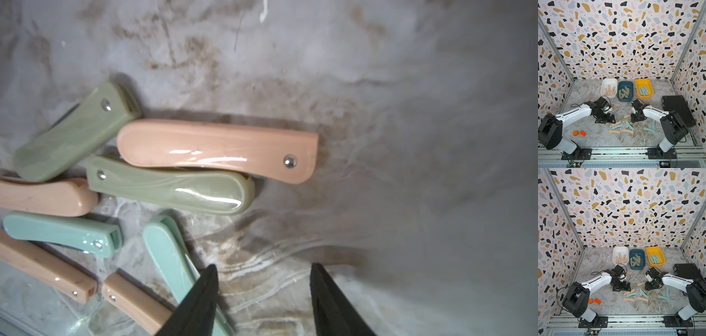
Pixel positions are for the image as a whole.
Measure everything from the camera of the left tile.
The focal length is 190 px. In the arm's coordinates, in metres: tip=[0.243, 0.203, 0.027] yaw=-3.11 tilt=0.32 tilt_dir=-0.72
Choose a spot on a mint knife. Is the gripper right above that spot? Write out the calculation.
Mint knife: pixel (166, 247)
Spot straight below the gripper: (271, 257)
Offset right in the picture ≈ -0.060 m
Offset up in the picture ≈ 0.003 m
Picture right, in the arm's axes = (cos(yaw), sin(yaw)) = (cos(-3.11), sin(-3.11)) = (-1.000, -0.032)
Picture up, in the arm's axes = (-sin(yaw), cos(yaw)) = (0.032, -1.000)
Move = offset right * picture right + offset up * picture up = -0.060 * (-1.000, -0.032) + 0.003 * (0.032, -1.000) = (0.060, -0.001) m
New position = tip + move = (0.243, 0.203) + (0.060, -0.001) = (0.303, 0.202) m
Length of the move = sqrt(0.060^2 + (-0.001)^2) = 0.060 m
Lined up (within 0.02 m)? 0.060 >= 0.02, so no
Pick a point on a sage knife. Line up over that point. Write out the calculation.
Sage knife: pixel (171, 186)
Spot straight below the gripper: (271, 257)
Offset right in the picture ≈ -0.051 m
Offset up in the picture ≈ 0.040 m
Picture right, in the arm's axes = (cos(yaw), sin(yaw)) = (cos(-3.11), sin(-3.11)) = (-1.000, -0.032)
Picture up, in the arm's axes = (-sin(yaw), cos(yaw)) = (0.032, -1.000)
Move = offset right * picture right + offset up * picture up = -0.051 * (-1.000, -0.032) + 0.040 * (0.032, -1.000) = (0.052, -0.038) m
New position = tip + move = (0.243, 0.203) + (0.052, -0.038) = (0.295, 0.165) m
Length of the move = sqrt(0.052^2 + (-0.038)^2) = 0.064 m
Lined up to begin with (within 0.02 m)? 0.064 >= 0.02, so no
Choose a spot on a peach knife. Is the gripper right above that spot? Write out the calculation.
Peach knife: pixel (218, 148)
Spot straight below the gripper: (271, 257)
Offset right in the picture ≈ -0.023 m
Offset up in the picture ≈ 0.059 m
Picture right, in the arm's axes = (cos(yaw), sin(yaw)) = (cos(-3.11), sin(-3.11)) = (-1.000, -0.032)
Picture up, in the arm's axes = (-sin(yaw), cos(yaw)) = (0.032, -1.000)
Move = offset right * picture right + offset up * picture up = -0.023 * (-1.000, -0.032) + 0.059 * (0.032, -1.000) = (0.025, -0.058) m
New position = tip + move = (0.243, 0.203) + (0.025, -0.058) = (0.268, 0.145) m
Length of the move = sqrt(0.025^2 + (-0.058)^2) = 0.063 m
Lined up (within 0.02 m)? 0.063 >= 0.02, so no
